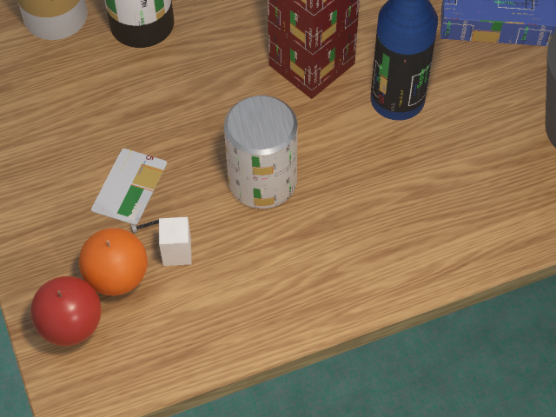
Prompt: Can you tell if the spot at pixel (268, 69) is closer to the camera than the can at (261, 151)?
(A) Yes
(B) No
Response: (B)

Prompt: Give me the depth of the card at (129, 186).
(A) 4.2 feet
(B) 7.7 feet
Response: (A)

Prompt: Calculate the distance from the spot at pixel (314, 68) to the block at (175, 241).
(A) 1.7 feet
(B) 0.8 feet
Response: (B)

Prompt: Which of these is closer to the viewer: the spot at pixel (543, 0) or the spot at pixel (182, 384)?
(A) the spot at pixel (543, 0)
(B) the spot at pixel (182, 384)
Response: (B)

